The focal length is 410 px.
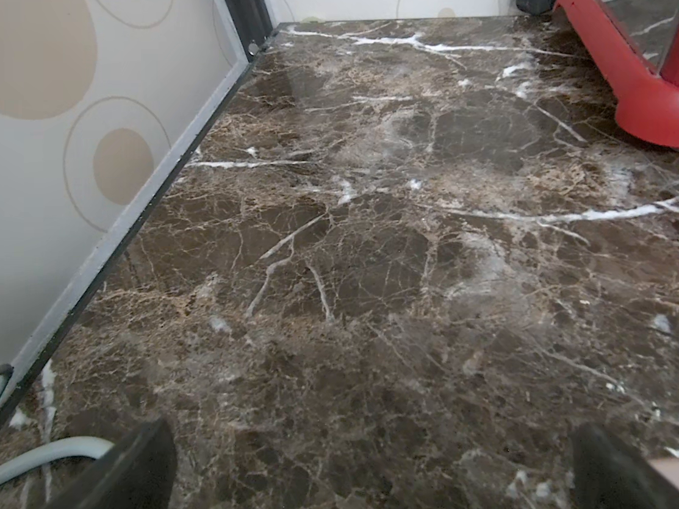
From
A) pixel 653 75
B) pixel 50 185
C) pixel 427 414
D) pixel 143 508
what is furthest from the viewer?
pixel 50 185

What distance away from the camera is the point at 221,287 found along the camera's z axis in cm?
23.7

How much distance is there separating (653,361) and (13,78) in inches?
14.81

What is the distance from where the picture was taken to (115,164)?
34.0cm

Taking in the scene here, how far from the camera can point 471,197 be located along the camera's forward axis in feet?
0.77

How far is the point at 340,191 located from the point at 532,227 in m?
0.12

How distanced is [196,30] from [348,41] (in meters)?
0.15

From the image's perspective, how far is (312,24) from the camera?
397mm

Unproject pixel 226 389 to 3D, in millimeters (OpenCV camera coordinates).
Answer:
(-52, 58, 203)

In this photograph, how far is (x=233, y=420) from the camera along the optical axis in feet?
0.64

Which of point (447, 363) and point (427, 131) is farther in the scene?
point (427, 131)

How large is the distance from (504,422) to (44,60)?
33.8 centimetres

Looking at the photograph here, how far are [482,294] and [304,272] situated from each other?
3.73 inches

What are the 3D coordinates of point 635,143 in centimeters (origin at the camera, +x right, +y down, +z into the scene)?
(17.9, -6.2, 22.9)

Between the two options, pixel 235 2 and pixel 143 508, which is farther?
pixel 235 2

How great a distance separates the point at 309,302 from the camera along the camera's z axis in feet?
0.72

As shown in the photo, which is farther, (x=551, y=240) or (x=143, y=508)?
(x=551, y=240)

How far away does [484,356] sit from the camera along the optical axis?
0.601 ft

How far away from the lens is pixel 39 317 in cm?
30.2

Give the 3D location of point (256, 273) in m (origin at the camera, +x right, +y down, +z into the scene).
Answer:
(-0.046, 0.009, 0.237)

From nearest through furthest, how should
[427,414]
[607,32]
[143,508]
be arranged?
[143,508]
[427,414]
[607,32]

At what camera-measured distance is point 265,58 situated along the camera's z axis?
37.6cm

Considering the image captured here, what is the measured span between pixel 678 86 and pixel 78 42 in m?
0.38
